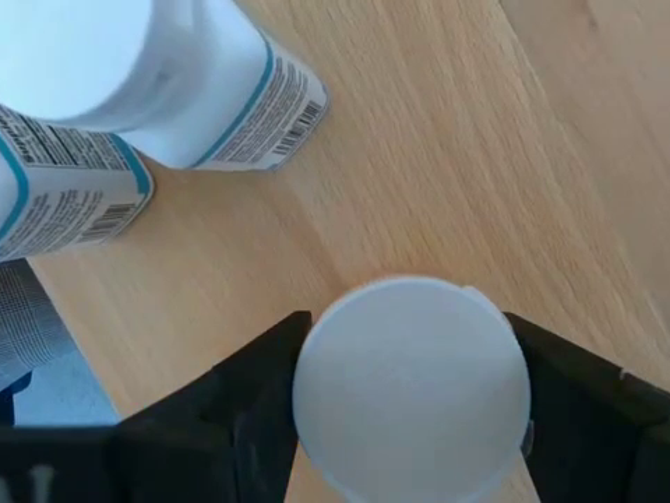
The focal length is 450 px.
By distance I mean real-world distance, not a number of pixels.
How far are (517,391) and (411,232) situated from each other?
2.97 inches

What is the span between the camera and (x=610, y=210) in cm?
17.4

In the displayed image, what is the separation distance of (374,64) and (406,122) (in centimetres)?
2.1

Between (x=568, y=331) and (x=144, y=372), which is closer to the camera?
(x=568, y=331)

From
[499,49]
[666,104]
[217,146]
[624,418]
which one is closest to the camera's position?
[624,418]

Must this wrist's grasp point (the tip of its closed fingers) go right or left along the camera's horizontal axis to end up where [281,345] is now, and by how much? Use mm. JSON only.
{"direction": "left", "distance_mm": 28}

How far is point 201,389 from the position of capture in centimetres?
6.6

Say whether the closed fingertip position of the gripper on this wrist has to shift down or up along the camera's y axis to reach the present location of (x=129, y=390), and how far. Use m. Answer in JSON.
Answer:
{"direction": "down", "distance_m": 0.036}

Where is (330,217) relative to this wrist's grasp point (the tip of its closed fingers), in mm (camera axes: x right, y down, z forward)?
(-20, -30, 47)

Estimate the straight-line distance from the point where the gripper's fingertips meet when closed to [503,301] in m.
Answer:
0.053

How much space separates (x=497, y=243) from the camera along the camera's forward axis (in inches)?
5.67

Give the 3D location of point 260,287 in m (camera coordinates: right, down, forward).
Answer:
(-0.026, 0.013, 0.165)

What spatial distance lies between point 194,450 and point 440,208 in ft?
0.381

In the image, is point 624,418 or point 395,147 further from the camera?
point 395,147

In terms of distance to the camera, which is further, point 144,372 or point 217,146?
point 144,372

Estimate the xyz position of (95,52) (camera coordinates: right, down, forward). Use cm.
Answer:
(-3.8, -3.1, 7.4)

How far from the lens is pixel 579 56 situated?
0.168m

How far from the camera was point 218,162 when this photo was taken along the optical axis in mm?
112

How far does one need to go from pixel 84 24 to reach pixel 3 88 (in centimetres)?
1.9

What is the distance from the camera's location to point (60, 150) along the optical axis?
5.21 inches

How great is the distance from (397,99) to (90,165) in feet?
0.313

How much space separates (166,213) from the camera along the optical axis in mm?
169

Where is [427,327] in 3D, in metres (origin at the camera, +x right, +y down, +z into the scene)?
(0.017, 0.014, 0.084)

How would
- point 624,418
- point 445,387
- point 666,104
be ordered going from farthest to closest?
point 666,104
point 445,387
point 624,418

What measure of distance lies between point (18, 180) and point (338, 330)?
0.089 meters

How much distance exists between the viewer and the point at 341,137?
0.494ft

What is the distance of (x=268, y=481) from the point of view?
0.071 meters
